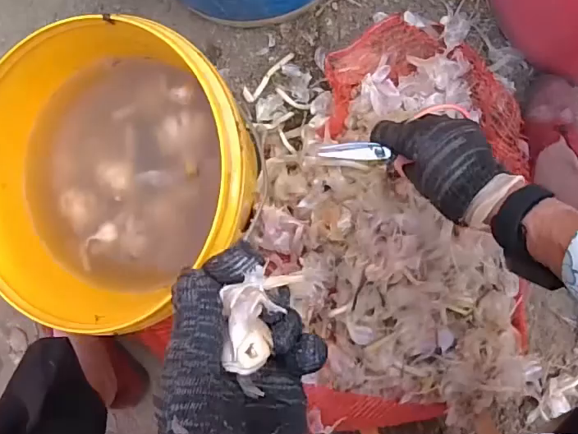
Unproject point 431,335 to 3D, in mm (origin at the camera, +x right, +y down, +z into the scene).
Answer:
(168, 140, 572)

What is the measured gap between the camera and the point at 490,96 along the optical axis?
1.932 ft

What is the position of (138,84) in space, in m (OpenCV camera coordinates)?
(-0.153, -0.132, 0.480)

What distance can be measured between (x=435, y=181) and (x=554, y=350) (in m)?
0.371

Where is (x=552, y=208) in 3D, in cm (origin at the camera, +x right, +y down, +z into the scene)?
(20.3, -0.8, 35.5)

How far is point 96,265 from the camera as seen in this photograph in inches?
19.69

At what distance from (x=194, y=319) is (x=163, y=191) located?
0.903 ft

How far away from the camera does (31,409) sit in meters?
0.378

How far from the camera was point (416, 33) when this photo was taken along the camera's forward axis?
0.592m

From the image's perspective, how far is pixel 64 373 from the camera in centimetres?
42.9

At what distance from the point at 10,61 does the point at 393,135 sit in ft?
1.141

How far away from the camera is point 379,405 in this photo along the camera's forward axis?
554 millimetres

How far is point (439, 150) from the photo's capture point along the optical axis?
1.359 feet

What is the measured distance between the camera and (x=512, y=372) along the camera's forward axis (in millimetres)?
539

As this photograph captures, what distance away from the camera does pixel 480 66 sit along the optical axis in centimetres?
58.8
